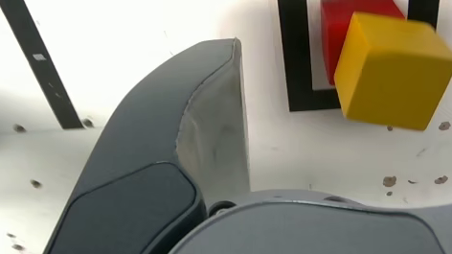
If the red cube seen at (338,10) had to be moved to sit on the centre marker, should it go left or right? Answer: Left
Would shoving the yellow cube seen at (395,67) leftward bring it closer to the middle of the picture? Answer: Yes
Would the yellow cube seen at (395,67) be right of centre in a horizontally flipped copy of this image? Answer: No
